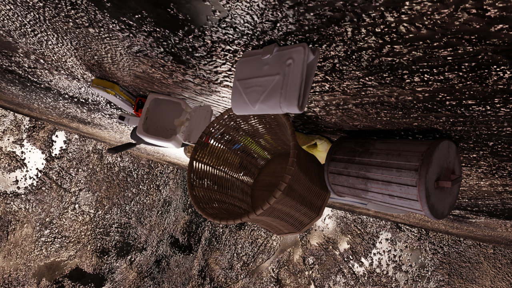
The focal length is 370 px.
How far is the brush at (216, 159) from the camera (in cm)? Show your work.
Opposite edges: (192, 151), (247, 168)
Real size across the line of sight ≈ 20.2 cm
Size in the image = sqrt((247 - 192)^2 + (168 - 151)^2) = 58 px
Depth = focal length * real size / size in the image = 370 * 20.2 / 58 = 128.9 cm
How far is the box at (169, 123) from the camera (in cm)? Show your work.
Opposite edges: (143, 108), (209, 123)
Real size across the line of sight ≈ 14.9 cm
Size in the image = sqrt((209 - 143)^2 + (123 - 108)^2) = 68 px
Depth = focal length * real size / size in the image = 370 * 14.9 / 68 = 81.1 cm
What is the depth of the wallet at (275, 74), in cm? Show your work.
Opposite edges: (234, 77), (313, 77)
Real size across the line of sight ≈ 9.5 cm
Size in the image = 313 - 234 = 79 px
Depth = focal length * real size / size in the image = 370 * 9.5 / 79 = 44.5 cm
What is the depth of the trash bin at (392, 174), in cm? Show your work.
Opposite edges: (324, 176), (461, 179)
Real size across the line of sight ≈ 24.1 cm
Size in the image = sqrt((461 - 324)^2 + (179 - 176)^2) = 137 px
Depth = focal length * real size / size in the image = 370 * 24.1 / 137 = 65.1 cm
